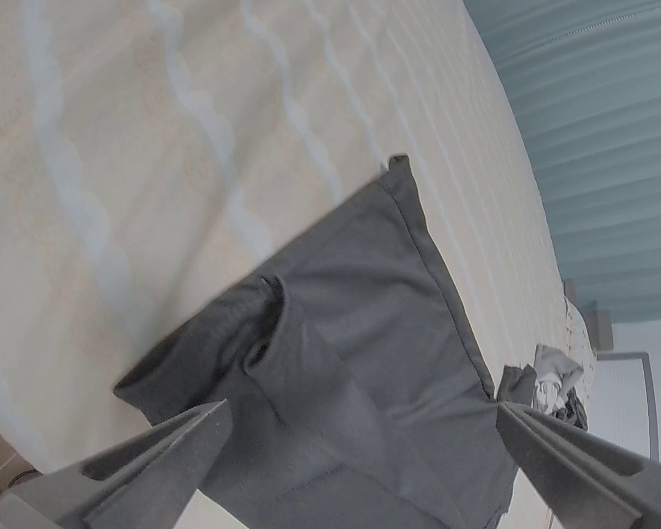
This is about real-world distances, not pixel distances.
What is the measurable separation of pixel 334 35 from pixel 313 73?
0.071 metres

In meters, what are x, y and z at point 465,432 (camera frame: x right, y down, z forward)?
(0.155, 0.199, 0.284)

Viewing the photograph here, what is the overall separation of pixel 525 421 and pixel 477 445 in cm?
32.8

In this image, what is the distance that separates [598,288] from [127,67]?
2152 mm

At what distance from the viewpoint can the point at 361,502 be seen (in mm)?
166

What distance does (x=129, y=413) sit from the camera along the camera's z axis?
10.2 centimetres

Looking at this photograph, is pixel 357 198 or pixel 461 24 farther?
pixel 461 24

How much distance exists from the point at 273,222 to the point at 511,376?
46.0cm

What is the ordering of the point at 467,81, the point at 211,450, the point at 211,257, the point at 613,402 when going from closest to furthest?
the point at 211,450
the point at 211,257
the point at 467,81
the point at 613,402

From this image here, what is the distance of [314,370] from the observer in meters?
0.161

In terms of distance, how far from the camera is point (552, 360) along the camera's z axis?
0.583 m

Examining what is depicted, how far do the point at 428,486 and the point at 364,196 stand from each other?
273 millimetres

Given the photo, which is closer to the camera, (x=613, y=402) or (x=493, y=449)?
(x=493, y=449)

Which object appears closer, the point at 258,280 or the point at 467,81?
the point at 258,280

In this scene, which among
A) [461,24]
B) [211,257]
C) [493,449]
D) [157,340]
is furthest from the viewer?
[461,24]

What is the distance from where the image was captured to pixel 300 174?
0.190 metres

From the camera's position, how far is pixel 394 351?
21.9 centimetres

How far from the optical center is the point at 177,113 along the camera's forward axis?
137 millimetres

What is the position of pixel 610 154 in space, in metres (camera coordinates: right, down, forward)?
(1.335, -0.551, 0.952)

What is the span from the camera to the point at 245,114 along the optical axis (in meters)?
0.161

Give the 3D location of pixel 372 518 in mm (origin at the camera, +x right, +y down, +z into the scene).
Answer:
(27, 192, 170)

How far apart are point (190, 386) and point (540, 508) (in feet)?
3.915

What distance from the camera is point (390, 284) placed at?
0.750ft
